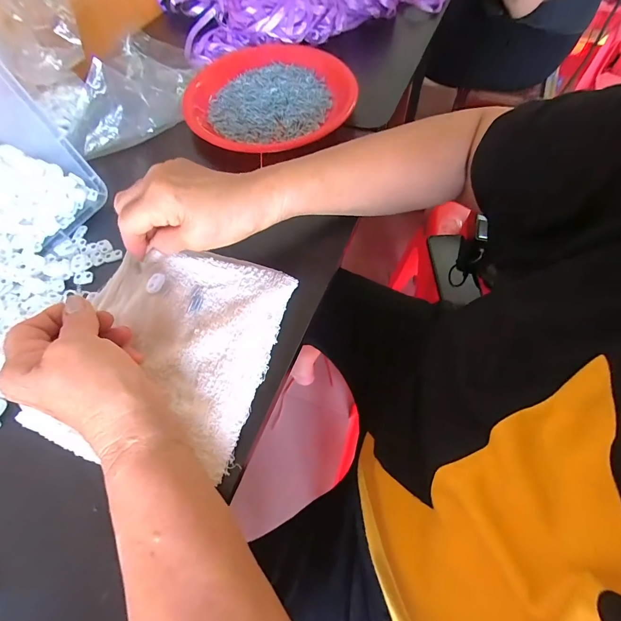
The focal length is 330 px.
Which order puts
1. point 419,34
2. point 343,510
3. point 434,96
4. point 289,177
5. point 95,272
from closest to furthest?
1. point 289,177
2. point 95,272
3. point 343,510
4. point 419,34
5. point 434,96

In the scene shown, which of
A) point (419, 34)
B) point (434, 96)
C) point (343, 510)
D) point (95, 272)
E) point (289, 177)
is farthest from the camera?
point (434, 96)

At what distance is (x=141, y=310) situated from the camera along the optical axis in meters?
0.303

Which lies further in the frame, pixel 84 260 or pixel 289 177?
pixel 84 260

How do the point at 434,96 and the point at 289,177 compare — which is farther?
the point at 434,96

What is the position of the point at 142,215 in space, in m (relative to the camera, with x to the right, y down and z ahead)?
(-0.128, -0.073, 0.253)

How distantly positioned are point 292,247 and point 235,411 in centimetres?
20.5

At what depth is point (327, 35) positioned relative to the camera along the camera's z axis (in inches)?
20.44

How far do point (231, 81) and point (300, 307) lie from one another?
0.379m

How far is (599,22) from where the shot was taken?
1.141m

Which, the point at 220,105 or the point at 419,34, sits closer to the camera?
the point at 220,105

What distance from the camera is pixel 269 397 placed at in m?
0.282

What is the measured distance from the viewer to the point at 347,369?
1.802ft

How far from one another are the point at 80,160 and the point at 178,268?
166 millimetres

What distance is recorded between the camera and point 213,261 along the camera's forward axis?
0.321 meters

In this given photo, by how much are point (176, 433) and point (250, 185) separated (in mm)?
197

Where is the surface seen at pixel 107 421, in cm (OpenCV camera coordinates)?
(-12.3, 6.8, 20.0)

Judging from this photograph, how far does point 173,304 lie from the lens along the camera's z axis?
307 mm

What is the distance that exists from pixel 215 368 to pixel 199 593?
14.2 cm

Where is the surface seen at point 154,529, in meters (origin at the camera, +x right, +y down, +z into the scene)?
(-0.087, 0.122, 0.185)

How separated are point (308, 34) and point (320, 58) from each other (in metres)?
0.085

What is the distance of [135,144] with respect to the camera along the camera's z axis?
1.453 feet

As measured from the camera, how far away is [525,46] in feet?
2.961
